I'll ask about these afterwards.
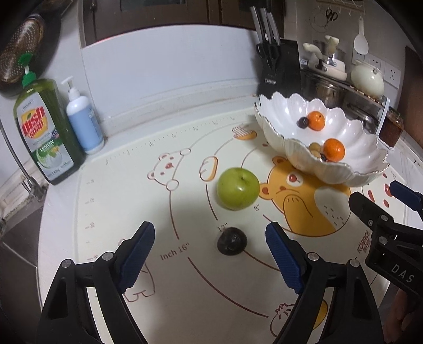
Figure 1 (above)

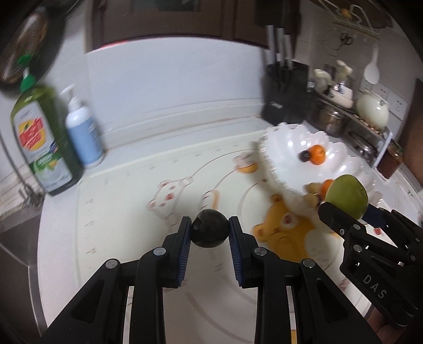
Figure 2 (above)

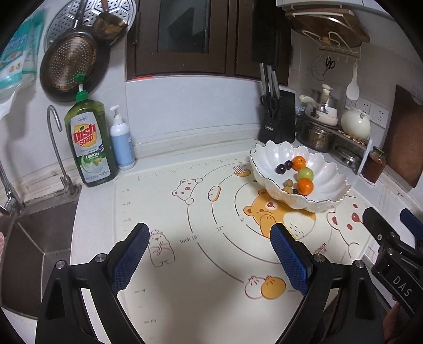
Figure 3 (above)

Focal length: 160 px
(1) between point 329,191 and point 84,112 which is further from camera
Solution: point 329,191
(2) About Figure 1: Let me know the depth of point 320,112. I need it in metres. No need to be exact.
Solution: 0.31
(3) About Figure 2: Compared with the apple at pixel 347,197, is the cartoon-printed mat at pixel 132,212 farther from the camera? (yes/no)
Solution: Yes
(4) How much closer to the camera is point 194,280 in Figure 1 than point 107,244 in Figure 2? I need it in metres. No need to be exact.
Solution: 0.05
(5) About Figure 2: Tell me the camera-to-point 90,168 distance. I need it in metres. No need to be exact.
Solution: 0.29
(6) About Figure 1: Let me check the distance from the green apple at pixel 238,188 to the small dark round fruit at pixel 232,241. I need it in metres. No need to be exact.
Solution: 0.05
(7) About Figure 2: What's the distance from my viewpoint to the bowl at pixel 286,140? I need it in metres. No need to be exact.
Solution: 0.34
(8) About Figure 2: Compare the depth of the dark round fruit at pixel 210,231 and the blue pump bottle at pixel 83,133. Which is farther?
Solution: blue pump bottle
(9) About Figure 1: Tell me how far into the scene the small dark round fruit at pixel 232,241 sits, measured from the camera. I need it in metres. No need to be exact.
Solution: 0.14
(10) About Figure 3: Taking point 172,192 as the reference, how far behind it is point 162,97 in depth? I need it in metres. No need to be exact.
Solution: 0.07
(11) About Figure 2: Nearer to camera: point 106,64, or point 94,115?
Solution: point 106,64
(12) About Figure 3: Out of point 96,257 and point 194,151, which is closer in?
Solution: point 96,257
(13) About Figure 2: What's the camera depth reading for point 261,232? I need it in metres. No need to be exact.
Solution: 0.22
